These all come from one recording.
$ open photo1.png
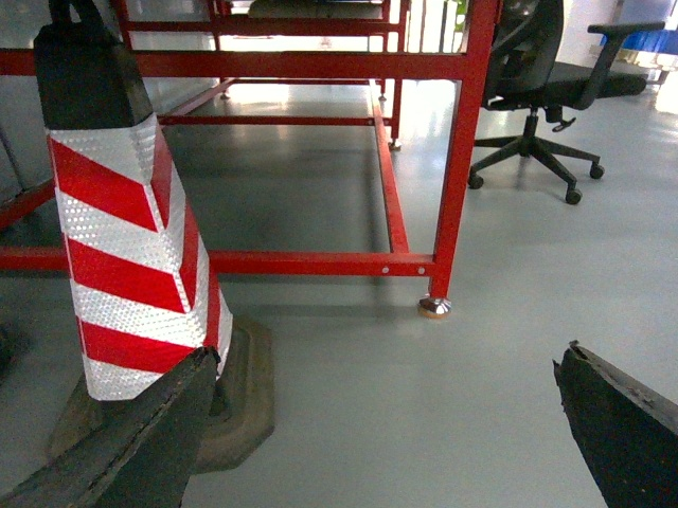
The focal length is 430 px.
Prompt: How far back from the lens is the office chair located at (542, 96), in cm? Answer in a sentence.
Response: It's 149.8 cm away.

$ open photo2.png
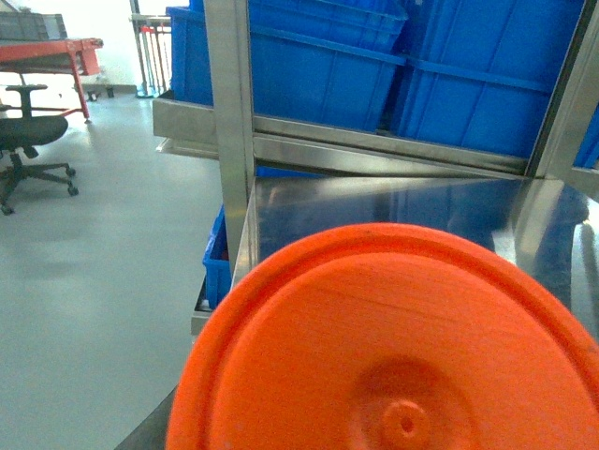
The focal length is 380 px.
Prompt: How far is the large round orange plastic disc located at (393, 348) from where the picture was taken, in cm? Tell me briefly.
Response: Somewhere near 7.7 cm.

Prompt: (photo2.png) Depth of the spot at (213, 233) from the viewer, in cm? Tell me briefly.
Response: 105.5 cm from the camera.

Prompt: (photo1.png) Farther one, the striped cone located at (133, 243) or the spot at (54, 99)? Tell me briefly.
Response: The striped cone located at (133, 243).

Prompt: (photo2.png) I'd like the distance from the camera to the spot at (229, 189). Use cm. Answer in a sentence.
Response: That's 73.0 cm.

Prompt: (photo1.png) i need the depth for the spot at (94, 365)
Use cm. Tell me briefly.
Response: About 64.9 cm from the camera.

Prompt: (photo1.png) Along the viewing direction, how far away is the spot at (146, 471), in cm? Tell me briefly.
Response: 7.5 cm, roughly.

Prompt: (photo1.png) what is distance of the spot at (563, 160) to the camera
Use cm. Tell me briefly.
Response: 202.8 cm or so.

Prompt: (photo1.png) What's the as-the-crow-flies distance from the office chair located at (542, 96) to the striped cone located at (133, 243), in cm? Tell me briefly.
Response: Somewhere around 146.8 cm.

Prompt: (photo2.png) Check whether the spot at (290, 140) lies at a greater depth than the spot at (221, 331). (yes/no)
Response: Yes

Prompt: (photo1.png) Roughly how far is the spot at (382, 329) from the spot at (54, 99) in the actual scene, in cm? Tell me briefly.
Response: Best guess: 73.1 cm.

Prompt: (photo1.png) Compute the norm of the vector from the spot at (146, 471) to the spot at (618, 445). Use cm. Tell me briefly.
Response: Close to 8.6 cm.

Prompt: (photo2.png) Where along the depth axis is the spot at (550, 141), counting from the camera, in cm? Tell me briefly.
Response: Roughly 71.7 cm from the viewpoint.

